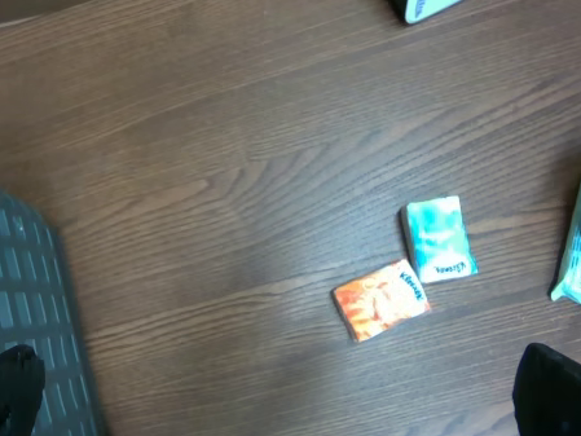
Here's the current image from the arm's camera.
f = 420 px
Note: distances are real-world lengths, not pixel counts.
the spot at pixel x=505, y=241 to the spot at pixel x=69, y=373 straight line	41.4 centimetres.
foreground pick, the spot at pixel x=64, y=384 vs the spot at pixel x=366, y=427	The spot at pixel x=64, y=384.
distant one of the spot at pixel x=395, y=40, the spot at pixel x=321, y=396	The spot at pixel x=395, y=40.
sensor-to-spot at pixel x=505, y=241 distance	41.6 centimetres.
the spot at pixel x=250, y=141 vs the spot at pixel x=69, y=373 nearer camera	The spot at pixel x=69, y=373.
